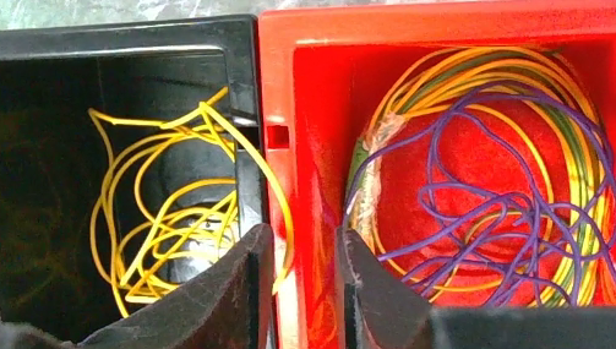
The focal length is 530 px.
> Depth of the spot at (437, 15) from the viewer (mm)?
roughly 133 millimetres
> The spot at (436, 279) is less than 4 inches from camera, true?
no
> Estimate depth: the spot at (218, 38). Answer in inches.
roughly 6 inches
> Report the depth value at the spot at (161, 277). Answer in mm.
roughly 263 millimetres
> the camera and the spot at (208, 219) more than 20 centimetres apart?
yes
